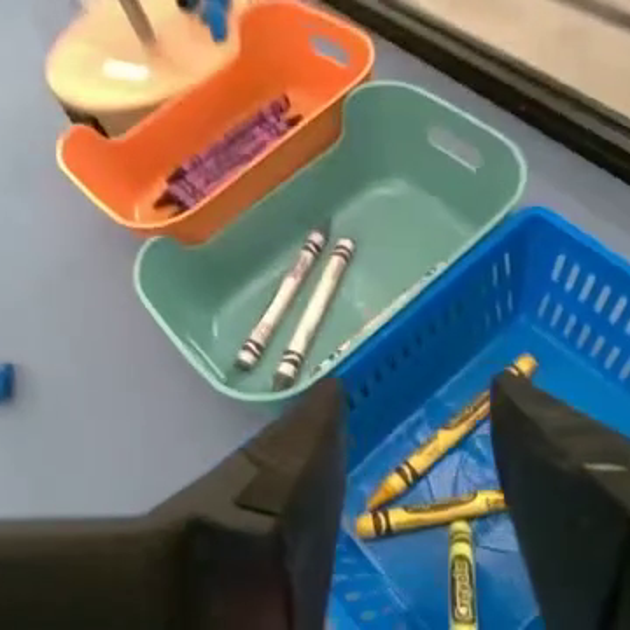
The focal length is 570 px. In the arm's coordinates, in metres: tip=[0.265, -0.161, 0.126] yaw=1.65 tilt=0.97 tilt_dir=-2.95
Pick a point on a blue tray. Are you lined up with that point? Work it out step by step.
Blue tray: at (408, 557)
Going straight down, the gripper lands at: (443, 547)
Error right in the picture: about -0.013 m
Error up in the picture: about -0.002 m
Picture right, in the arm's axes = (cos(yaw), sin(yaw)) = (cos(1.65), sin(1.65)) = (-0.079, 0.997)
Picture up, in the arm's axes = (-sin(yaw), cos(yaw)) = (-0.997, -0.079)
Move = error right * picture right + error up * picture up = -0.013 * (-0.079, 0.997) + (-0.002) * (-0.997, -0.079) = (0.003, -0.013) m
Target = tip + move = (0.265, -0.161) + (0.003, -0.013) = (0.268, -0.174) m
Distance to move = sqrt(0.003^2 + (-0.013)^2) = 0.013 m
Lined up (within 0.02 m)? 0.013 < 0.02, so yes
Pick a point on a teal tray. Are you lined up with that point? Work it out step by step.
Teal tray: at (303, 300)
Going straight down, the gripper lands at: (443, 547)
Error right in the picture: about -0.059 m
Error up in the picture: about 0.116 m
Picture right, in the arm's axes = (cos(yaw), sin(yaw)) = (cos(1.65), sin(1.65)) = (-0.079, 0.997)
Picture up, in the arm's axes = (-sin(yaw), cos(yaw)) = (-0.997, -0.079)
Move = error right * picture right + error up * picture up = -0.059 * (-0.079, 0.997) + 0.116 * (-0.997, -0.079) = (-0.111, -0.068) m
Target = tip + move = (0.265, -0.161) + (-0.111, -0.068) = (0.154, -0.229) m
Distance to move = sqrt((-0.111)^2 + (-0.068)^2) = 0.130 m
Lined up (within 0.02 m)? 0.130 >= 0.02, so no
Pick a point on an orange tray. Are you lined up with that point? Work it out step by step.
Orange tray: at (224, 149)
Going straight down, the gripper lands at: (443, 547)
Error right in the picture: about -0.111 m
Error up in the picture: about 0.222 m
Picture right, in the arm's axes = (cos(yaw), sin(yaw)) = (cos(1.65), sin(1.65)) = (-0.079, 0.997)
Picture up, in the arm's axes = (-sin(yaw), cos(yaw)) = (-0.997, -0.079)
Move = error right * picture right + error up * picture up = -0.111 * (-0.079, 0.997) + 0.222 * (-0.997, -0.079) = (-0.213, -0.128) m
Target = tip + move = (0.265, -0.161) + (-0.213, -0.128) = (0.052, -0.289) m
Distance to move = sqrt((-0.213)^2 + (-0.128)^2) = 0.249 m
Lined up (within 0.02 m)? 0.249 >= 0.02, so no
